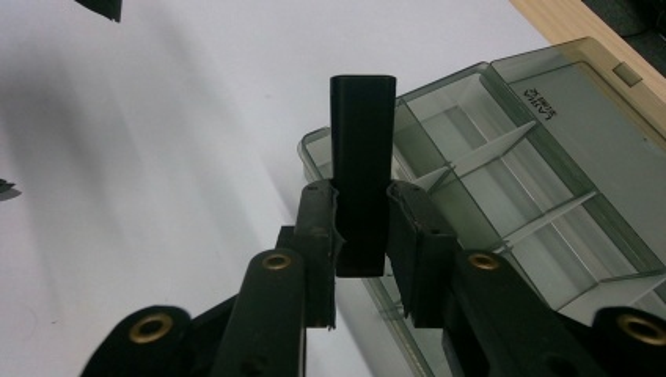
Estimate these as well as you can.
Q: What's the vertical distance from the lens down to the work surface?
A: About 19.7 cm.
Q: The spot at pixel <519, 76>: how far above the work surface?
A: About 1.8 cm.
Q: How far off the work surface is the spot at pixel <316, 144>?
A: About 3.9 cm.
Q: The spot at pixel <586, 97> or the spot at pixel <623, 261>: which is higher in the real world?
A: The spot at pixel <623, 261>.
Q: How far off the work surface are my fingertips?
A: About 9.2 cm.
